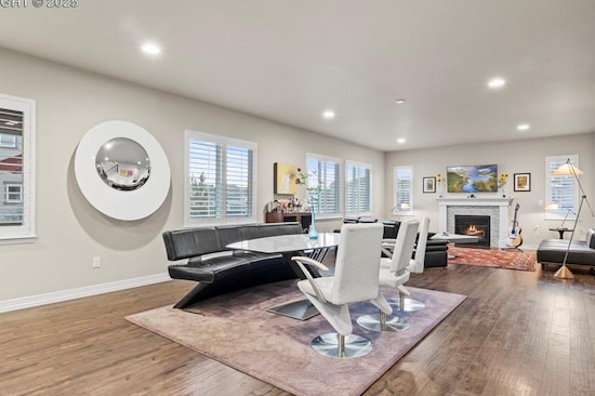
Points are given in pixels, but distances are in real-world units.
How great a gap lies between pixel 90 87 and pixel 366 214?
24.9 feet

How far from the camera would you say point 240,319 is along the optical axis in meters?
3.45

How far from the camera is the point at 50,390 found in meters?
2.19

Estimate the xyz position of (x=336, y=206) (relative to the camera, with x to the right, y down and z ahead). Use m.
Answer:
(0.98, 0.20, 9.00)

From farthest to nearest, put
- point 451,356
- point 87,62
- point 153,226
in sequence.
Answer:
point 153,226, point 87,62, point 451,356

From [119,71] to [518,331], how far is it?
5.14 meters

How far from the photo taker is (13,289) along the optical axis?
3.79 meters

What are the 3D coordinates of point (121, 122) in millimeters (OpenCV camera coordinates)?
(-2295, -980, 4686)

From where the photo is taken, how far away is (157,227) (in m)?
5.10

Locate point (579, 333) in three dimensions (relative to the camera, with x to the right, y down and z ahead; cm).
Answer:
(245, 118, 317)

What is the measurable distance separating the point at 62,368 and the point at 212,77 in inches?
139

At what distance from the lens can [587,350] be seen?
283cm

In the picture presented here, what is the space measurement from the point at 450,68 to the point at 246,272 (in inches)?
135

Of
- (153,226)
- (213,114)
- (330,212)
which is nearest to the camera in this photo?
(153,226)

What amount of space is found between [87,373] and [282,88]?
401cm

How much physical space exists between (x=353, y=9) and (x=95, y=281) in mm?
4198

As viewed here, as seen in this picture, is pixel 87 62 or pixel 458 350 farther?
pixel 87 62

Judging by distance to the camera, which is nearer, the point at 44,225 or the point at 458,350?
the point at 458,350

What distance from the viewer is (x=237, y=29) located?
3.37 metres

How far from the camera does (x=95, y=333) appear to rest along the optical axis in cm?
312

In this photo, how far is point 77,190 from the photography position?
430cm

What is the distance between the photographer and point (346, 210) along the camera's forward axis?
940 cm

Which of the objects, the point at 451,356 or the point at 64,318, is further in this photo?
the point at 64,318
